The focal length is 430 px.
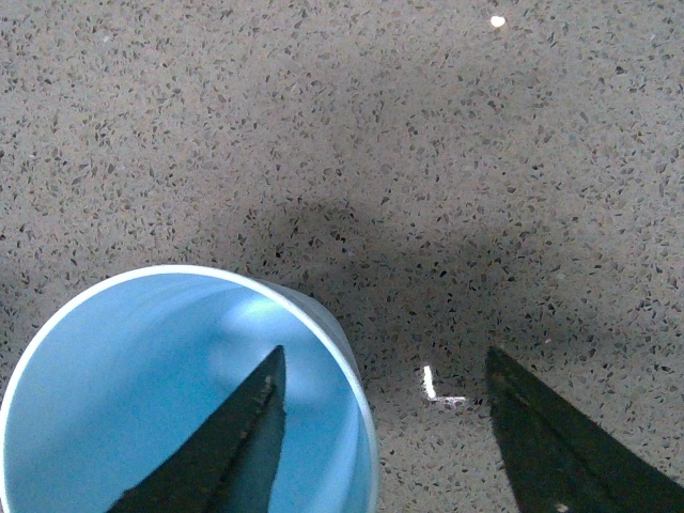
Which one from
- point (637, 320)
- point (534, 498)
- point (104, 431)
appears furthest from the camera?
point (637, 320)

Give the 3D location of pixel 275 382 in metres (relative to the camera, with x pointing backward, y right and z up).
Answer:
(-0.086, -0.014, -0.024)

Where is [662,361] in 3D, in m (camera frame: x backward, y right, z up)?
(-0.151, 0.115, -0.036)

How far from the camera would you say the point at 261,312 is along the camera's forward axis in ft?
0.528

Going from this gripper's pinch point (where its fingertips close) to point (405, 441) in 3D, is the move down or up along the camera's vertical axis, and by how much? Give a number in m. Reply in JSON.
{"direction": "down", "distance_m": 0.045}

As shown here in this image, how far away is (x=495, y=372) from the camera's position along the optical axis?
94mm

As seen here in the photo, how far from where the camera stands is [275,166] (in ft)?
0.533

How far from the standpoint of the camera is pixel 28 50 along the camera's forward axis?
0.172 meters

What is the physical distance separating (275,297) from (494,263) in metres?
0.102

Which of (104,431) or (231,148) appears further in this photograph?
(231,148)

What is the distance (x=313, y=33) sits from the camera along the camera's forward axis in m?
0.162

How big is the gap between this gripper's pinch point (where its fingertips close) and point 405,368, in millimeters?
62

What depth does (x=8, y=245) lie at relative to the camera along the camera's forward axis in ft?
0.560

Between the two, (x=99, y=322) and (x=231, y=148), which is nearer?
(x=99, y=322)

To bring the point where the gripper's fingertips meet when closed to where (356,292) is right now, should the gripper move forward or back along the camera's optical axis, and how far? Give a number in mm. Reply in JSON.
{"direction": "forward", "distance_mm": 59}

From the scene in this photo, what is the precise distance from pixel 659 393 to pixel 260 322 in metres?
0.147

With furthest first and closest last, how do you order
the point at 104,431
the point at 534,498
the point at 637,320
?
1. the point at 637,320
2. the point at 104,431
3. the point at 534,498

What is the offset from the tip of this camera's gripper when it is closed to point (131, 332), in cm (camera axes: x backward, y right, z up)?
(-1.2, -6.4, 0.4)

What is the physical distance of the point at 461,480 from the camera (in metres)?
0.156

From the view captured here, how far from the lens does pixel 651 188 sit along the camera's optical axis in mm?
152

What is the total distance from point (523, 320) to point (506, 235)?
0.031 metres

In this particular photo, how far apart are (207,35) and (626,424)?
8.45 inches

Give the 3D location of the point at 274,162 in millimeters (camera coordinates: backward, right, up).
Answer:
(-163, -26, 38)

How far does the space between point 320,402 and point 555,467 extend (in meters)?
0.098

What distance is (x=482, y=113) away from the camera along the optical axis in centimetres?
15.7

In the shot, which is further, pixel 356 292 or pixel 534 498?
pixel 356 292

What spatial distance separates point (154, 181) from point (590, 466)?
16.4 centimetres
